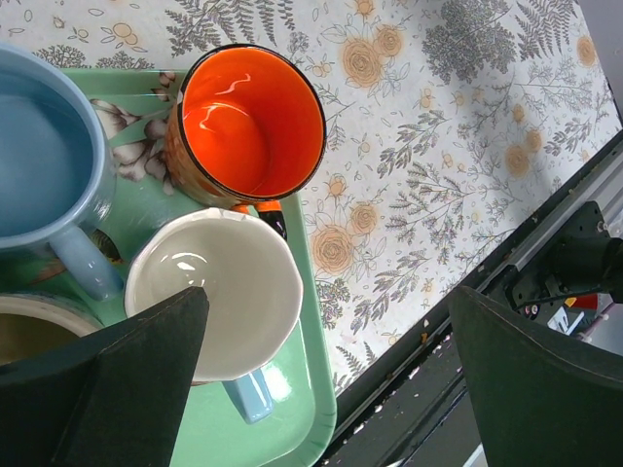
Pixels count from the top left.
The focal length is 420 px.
With x increasing toward the image's left edge, which of the orange mug at pixel <247, 122> or the blue mug at pixel <18, 169> has the smaller x?
A. the orange mug
B. the blue mug
A
If the blue handle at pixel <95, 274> were shoved to the right across the picture, would it head toward the edge or the middle?
A. the middle
B. the edge
A
Suppose the frame were flipped horizontally; would the blue mug at pixel <18, 169> then be rightward of the orange mug at pixel <247, 122>?
A. yes
B. no
A
With the least rotation, the arm should get the blue handle off the edge of the image. Should the camera yaw left or right?
A. right
B. left
A
With one ping from a sonar on the camera, would it pick up the echo off the orange mug at pixel <247, 122> before the one off the blue handle?
A. no
B. yes
A
